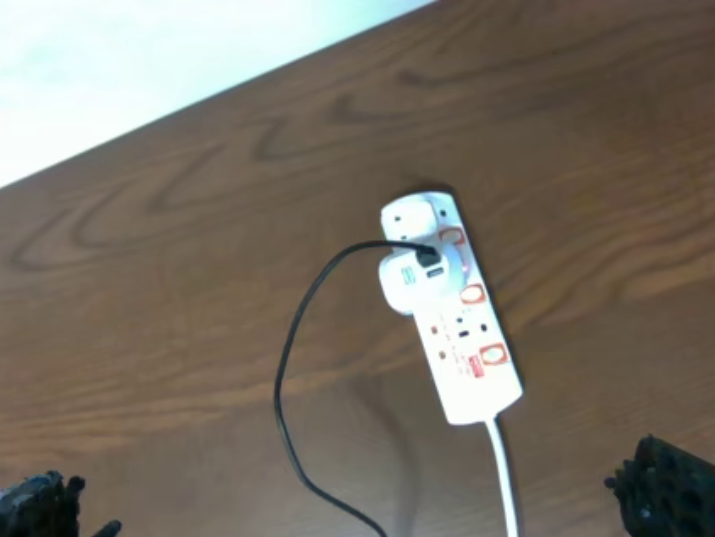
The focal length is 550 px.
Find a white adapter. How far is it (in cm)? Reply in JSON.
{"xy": [434, 287], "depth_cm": 45.1}
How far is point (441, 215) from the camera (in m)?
0.494
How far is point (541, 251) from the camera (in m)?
0.487
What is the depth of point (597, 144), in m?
0.490
